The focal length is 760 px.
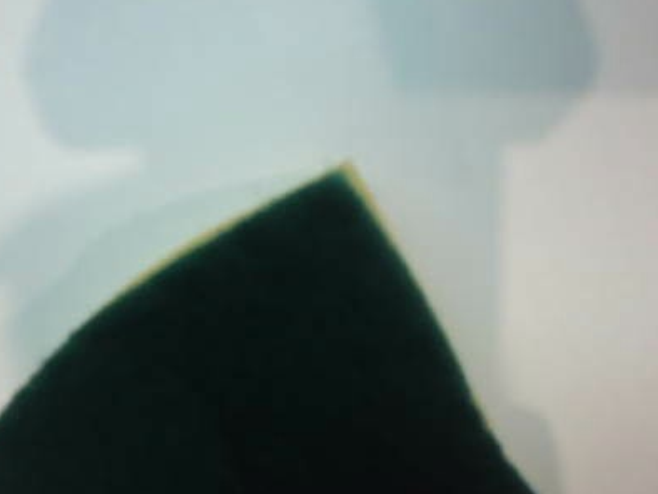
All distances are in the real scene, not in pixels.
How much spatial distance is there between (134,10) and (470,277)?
60 millimetres

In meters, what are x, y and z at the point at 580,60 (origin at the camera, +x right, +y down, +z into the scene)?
(0.038, -0.028, 0.116)

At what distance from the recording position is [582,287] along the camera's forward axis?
4.49 inches

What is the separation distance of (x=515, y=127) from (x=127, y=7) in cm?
5.8

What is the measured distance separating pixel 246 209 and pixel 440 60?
0.119ft

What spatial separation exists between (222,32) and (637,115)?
0.064m

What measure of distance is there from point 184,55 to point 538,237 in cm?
5.7

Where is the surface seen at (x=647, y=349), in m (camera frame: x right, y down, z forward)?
(0.048, 0.015, 0.115)

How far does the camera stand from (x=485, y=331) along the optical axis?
0.111 meters

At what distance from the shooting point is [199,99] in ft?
0.345

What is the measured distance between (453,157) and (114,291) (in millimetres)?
52

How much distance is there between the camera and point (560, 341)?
11.3 centimetres

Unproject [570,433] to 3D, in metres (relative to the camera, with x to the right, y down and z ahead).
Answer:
(0.035, 0.027, 0.112)

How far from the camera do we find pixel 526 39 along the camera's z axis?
115 millimetres

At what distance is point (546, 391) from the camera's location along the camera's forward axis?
0.367 feet

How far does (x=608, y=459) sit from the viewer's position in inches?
4.45

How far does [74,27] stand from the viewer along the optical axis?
0.103 m

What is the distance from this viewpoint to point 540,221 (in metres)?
0.113
